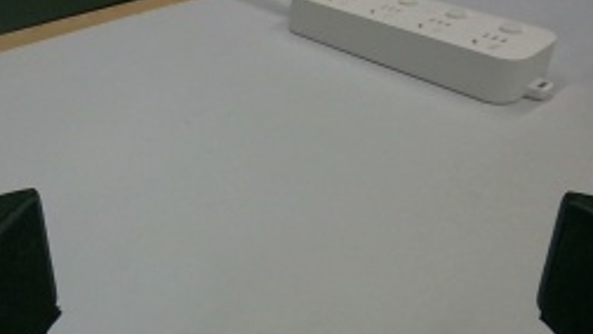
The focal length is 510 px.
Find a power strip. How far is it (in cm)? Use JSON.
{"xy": [471, 50], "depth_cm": 33.4}
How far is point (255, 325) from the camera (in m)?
0.207
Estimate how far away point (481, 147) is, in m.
0.303
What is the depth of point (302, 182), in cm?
28.1
